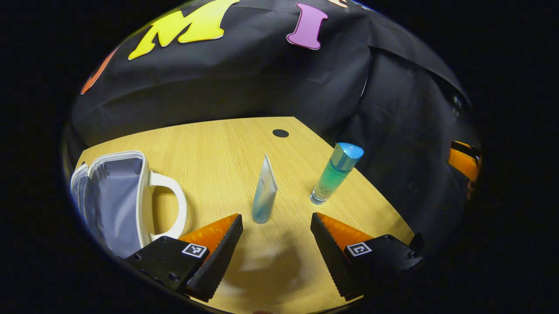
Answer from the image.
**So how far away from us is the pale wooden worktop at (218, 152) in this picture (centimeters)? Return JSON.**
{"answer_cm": 32.7}

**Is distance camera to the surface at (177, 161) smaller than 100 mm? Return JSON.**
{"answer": false}

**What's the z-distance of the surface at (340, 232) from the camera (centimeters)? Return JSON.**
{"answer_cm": 9.5}

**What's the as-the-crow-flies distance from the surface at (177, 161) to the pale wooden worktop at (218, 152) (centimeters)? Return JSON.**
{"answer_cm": 11.3}

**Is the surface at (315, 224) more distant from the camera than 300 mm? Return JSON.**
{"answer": false}

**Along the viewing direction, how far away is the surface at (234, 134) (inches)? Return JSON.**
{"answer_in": 16.0}

